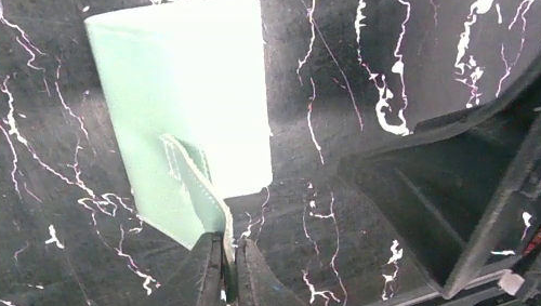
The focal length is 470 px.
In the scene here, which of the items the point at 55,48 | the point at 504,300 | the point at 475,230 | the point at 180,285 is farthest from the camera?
the point at 504,300

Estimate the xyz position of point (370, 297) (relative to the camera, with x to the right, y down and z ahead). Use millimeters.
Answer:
(74, 108, 345)

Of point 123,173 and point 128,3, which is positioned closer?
point 128,3

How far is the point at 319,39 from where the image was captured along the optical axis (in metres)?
0.251

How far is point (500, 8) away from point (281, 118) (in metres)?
0.136

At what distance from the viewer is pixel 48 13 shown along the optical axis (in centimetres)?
20.7

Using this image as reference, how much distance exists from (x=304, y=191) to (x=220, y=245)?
16.1cm

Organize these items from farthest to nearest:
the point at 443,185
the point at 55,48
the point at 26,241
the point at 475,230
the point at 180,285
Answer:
1. the point at 26,241
2. the point at 55,48
3. the point at 443,185
4. the point at 475,230
5. the point at 180,285

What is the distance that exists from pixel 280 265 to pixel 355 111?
111 mm

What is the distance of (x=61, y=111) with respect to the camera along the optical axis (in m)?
0.225

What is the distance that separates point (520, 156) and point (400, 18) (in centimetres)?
13.9

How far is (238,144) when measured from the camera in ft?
0.833

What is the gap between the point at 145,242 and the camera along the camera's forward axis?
10.62 inches

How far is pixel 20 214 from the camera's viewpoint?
0.785 feet

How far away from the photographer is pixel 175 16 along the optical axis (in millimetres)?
216

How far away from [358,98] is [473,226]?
0.388ft

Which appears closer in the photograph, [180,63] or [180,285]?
[180,285]

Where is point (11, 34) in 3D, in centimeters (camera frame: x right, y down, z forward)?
(-11.6, -5.3, 20.5)

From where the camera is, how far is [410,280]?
1.147 ft

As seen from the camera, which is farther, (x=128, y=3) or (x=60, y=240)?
(x=60, y=240)

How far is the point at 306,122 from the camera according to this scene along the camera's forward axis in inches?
10.58

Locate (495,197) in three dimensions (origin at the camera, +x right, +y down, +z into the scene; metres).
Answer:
(0.069, 0.014, 0.150)

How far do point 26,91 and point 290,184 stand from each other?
15.2cm
